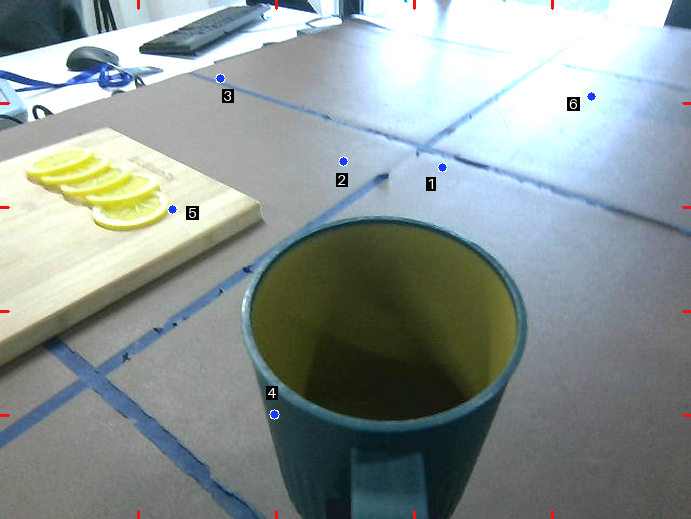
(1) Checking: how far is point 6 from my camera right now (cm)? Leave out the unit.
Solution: 68.6
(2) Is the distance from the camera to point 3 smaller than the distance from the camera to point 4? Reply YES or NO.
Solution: NO
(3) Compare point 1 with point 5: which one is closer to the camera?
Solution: point 5
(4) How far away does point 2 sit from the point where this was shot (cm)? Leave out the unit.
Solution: 52.2
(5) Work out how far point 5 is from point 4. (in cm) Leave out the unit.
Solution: 31.3
